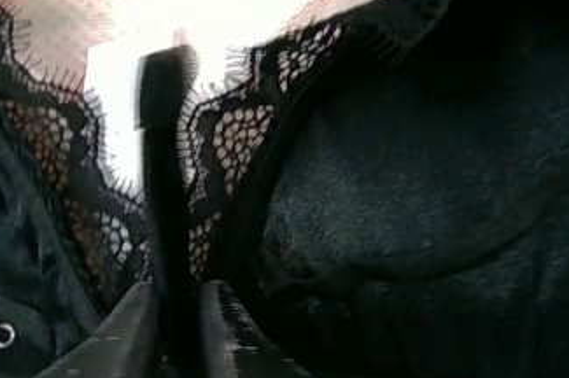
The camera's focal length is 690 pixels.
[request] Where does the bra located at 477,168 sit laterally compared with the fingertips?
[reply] right 51 mm
